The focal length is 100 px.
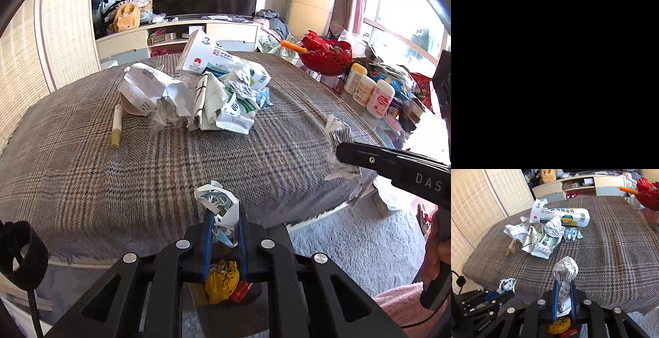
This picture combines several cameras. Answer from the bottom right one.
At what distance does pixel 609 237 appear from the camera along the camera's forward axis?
0.712 ft

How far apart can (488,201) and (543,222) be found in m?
0.818

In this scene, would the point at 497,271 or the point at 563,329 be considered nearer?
the point at 497,271

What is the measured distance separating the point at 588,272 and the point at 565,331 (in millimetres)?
398

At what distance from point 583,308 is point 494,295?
0.165 m

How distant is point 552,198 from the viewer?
147.2cm

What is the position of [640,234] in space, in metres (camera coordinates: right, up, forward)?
(0.227, 0.057, 0.186)

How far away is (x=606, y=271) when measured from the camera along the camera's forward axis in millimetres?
161

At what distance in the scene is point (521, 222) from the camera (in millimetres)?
489

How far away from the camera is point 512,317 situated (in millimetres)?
56

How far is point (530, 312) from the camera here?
0.205 ft

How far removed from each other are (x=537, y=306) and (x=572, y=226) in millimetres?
268

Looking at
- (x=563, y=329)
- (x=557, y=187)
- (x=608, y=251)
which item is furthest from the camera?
(x=557, y=187)

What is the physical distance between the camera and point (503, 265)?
28.0 centimetres

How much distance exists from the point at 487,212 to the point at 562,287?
3.230 feet

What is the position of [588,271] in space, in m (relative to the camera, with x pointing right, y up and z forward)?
(0.063, -0.034, 0.176)

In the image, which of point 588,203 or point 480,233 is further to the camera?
point 480,233

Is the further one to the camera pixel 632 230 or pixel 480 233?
pixel 480 233

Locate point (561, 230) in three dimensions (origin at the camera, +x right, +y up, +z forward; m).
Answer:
(0.017, 0.058, 0.244)

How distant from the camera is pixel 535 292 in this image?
185mm

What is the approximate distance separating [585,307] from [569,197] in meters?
1.725

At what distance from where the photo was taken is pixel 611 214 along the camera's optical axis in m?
0.285

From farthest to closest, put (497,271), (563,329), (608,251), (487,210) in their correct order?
(487,210) > (563,329) > (497,271) > (608,251)
